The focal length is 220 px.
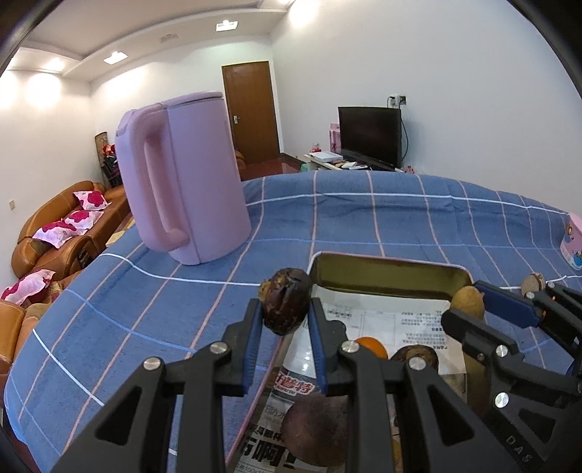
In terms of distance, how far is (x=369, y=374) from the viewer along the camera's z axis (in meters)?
0.063

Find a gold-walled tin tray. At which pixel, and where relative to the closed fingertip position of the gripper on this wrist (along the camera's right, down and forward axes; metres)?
(385, 271), offset (0.091, -0.014, 0.056)

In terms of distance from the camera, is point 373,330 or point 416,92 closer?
point 373,330

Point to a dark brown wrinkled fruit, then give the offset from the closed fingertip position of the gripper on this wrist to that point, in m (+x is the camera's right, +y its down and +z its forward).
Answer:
(286, 305), offset (0.001, -0.007, -0.023)

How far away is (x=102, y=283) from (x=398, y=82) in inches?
74.80

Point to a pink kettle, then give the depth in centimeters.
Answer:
(189,178), 22.8 centimeters

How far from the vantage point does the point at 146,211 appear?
182 mm

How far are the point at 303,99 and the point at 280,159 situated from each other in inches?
61.49

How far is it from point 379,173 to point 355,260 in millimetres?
217

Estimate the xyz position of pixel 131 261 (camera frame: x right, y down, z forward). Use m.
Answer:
(-0.224, 0.019, 0.269)

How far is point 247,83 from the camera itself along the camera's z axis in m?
3.199

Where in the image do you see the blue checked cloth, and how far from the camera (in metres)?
[363, 218], 0.311 metres

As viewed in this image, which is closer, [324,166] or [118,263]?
[118,263]

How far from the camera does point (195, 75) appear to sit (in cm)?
280.7

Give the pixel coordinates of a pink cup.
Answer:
(572, 239)

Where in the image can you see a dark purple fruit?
(314, 429)

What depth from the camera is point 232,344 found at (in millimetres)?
83

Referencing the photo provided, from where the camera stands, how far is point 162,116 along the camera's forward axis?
0.571 feet

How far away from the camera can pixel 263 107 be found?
11.657 feet

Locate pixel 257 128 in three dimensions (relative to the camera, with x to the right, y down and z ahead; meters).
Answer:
(-0.509, -2.259, 3.728)

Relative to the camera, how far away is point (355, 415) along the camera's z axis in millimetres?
49

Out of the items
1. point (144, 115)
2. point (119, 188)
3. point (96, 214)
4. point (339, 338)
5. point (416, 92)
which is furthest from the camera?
point (119, 188)

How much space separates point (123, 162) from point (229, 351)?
19.0cm
